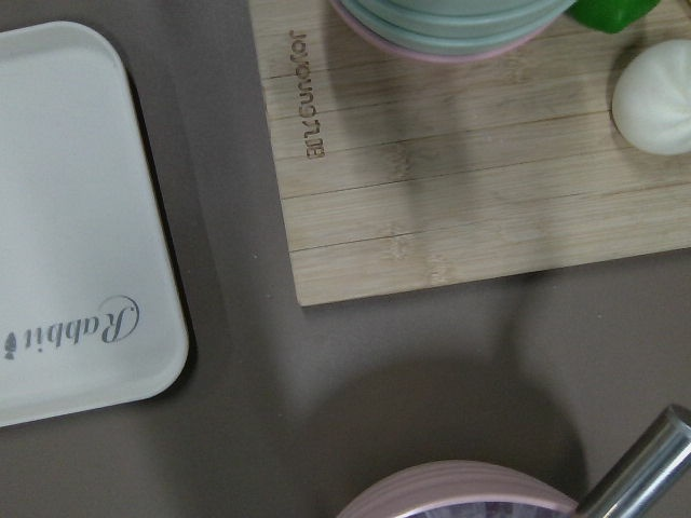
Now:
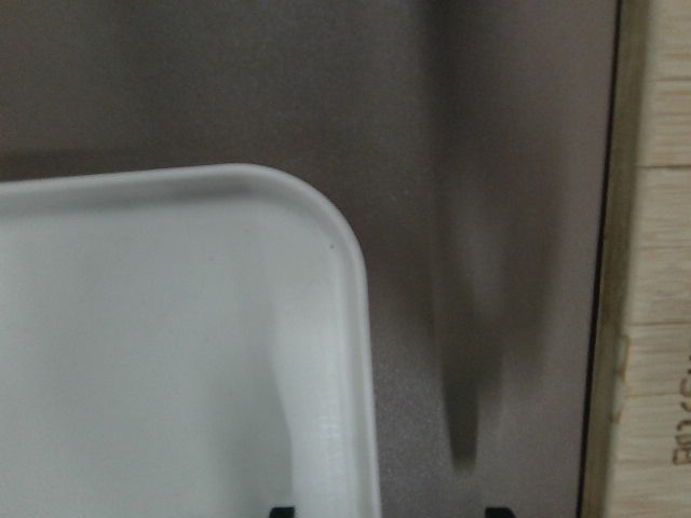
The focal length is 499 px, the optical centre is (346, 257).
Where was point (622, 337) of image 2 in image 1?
[260, 87]
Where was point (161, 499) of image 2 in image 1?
[45, 226]
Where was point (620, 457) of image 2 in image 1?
[276, 156]
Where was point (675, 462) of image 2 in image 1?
[309, 157]
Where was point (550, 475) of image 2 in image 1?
[262, 191]
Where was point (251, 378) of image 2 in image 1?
[84, 148]
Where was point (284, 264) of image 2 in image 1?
[92, 81]
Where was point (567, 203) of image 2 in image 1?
[234, 30]
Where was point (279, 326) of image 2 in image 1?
[94, 116]
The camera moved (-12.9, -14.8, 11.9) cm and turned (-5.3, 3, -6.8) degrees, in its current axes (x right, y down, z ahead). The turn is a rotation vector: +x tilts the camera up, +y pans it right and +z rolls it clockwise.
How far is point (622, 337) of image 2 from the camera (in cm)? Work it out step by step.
Same point in image 1: (260, 87)
Lens distortion: small
Without the rotation = (260, 87) rotated by (5.3, -3, 6.8) degrees = (254, 21)
Shift in x = 254 - 622 = -368 px
Pixels from centre = 254 - 346 = -92 px
Depth = (focal length * move right - pixels from centre * move ahead) / shift = (499 * (-12.9) - (-92) * 11.9) / (-368) = (-6437.1 - (-1094.8)) / (-368) = -5342.3 / (-368) = 14.5 cm
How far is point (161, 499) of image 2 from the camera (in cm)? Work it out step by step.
Same point in image 1: (45, 226)
Lens distortion: small
Without the rotation = (45, 226) rotated by (5.3, -3, 6.8) degrees = (13, 139)
Shift in y = 139 - 499 = -360 px
Pixels from centre = 139 - 257 = -118 px
Depth = (focal length * move down - pixels from centre * move ahead) / shift = (499 * (-14.8) - (-118) * 11.9) / (-360) = (-7385.2 - (-1404.2)) / (-360) = -5981 / (-360) = 16.6 cm
